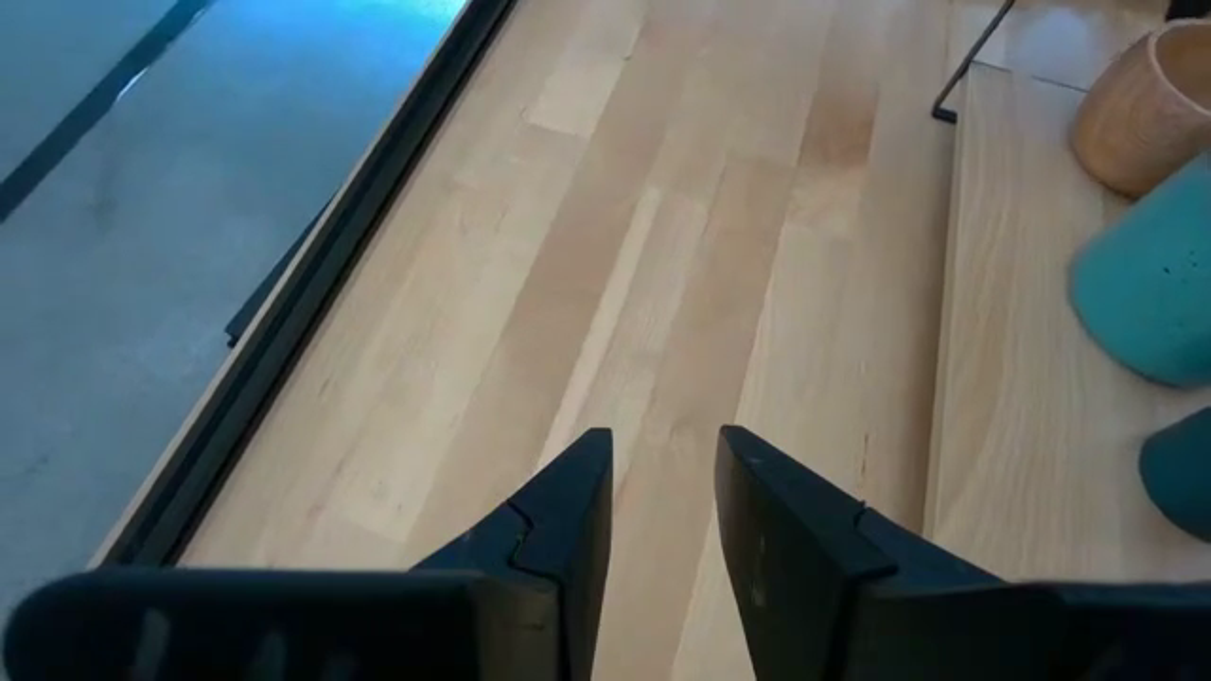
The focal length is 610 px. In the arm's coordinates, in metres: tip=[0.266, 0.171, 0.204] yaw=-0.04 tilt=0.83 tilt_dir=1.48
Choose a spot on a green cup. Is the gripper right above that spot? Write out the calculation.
Green cup: pixel (1141, 267)
Going straight down, the gripper lands at: (612, 589)
Offset right in the image ≈ 0.251 m
Offset up in the image ≈ 0.134 m
Image right, in the arm's axes = (cos(yaw), sin(yaw)) = (cos(-0.04), sin(-0.04)) = (0.999, -0.040)
Image up, in the arm's axes = (-sin(yaw), cos(yaw)) = (0.040, 0.999)
Move = offset right × image right + offset up × image up = 0.251 × (0.999, -0.040) + 0.134 × (0.040, 0.999) = (0.256, 0.124) m
Target = tip + move = (0.266, 0.171) + (0.256, 0.124) = (0.522, 0.295) m
Length of the move = √(0.256² + 0.124²) = 0.284 m
Lined up (within 0.02 m)? 0.284 ≥ 0.02, so no
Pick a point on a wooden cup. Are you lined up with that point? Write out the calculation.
Wooden cup: pixel (1141, 129)
Going straight down, the gripper lands at: (612, 589)
Offset right in the image ≈ 0.290 m
Offset up in the image ≈ 0.228 m
Image right, in the arm's axes = (cos(yaw), sin(yaw)) = (cos(-0.04), sin(-0.04)) = (0.999, -0.040)
Image up, in the arm's axes = (-sin(yaw), cos(yaw)) = (0.040, 0.999)
Move = offset right × image right + offset up × image up = 0.290 × (0.999, -0.040) + 0.228 × (0.040, 0.999) = (0.299, 0.216) m
Target = tip + move = (0.266, 0.171) + (0.299, 0.216) = (0.565, 0.387) m
Length of the move = √(0.299² + 0.216²) = 0.369 m
Lined up (within 0.02 m)? 0.369 ≥ 0.02, so no
